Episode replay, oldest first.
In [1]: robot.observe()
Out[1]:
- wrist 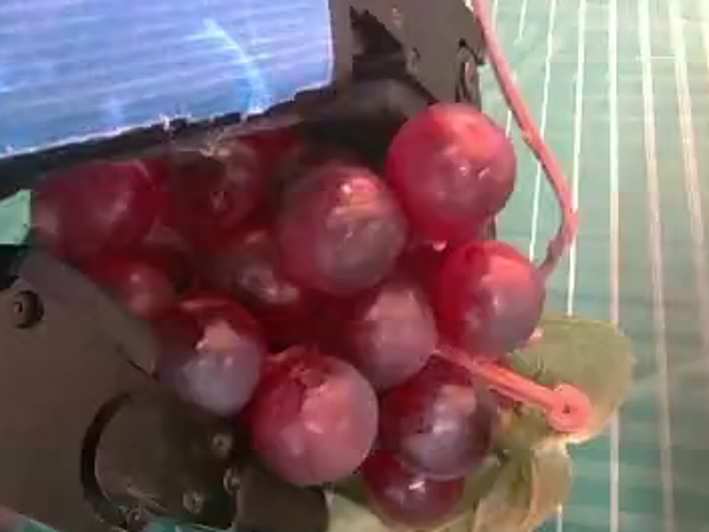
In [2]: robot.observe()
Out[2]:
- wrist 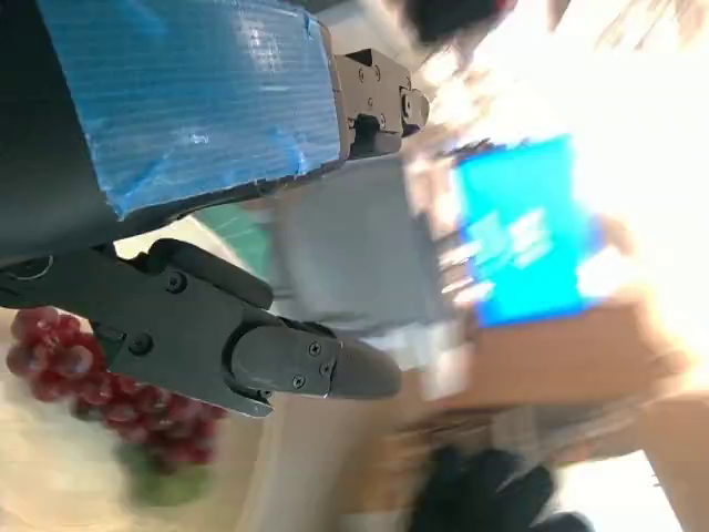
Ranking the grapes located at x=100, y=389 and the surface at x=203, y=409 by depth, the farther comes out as the surface at x=203, y=409.
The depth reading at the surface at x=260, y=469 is 346 mm.
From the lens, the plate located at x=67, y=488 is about 245 mm away.
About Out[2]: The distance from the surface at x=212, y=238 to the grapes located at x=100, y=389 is 142 mm.
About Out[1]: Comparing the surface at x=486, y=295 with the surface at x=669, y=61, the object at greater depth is the surface at x=669, y=61.
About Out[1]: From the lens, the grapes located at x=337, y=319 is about 109 mm away.
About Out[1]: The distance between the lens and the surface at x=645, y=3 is 287 mm.
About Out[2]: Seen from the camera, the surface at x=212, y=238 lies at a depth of 344 mm.
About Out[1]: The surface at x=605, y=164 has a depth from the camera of 225 mm.
